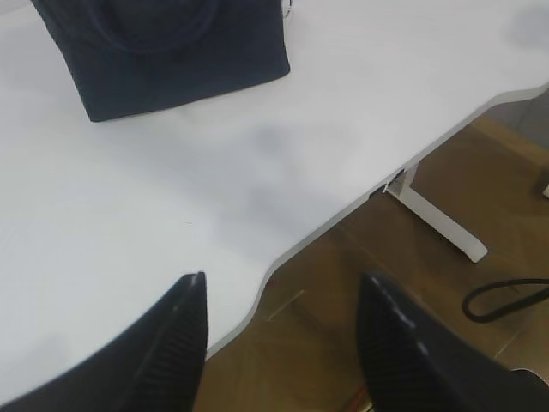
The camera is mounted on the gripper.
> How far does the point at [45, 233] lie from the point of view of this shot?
14.5 inches
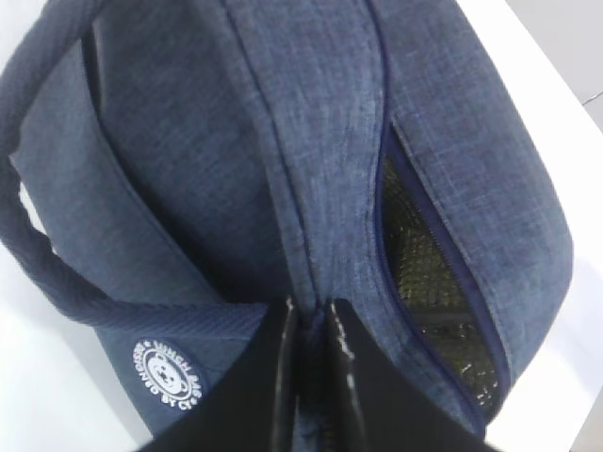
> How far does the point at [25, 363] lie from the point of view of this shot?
8.4 inches
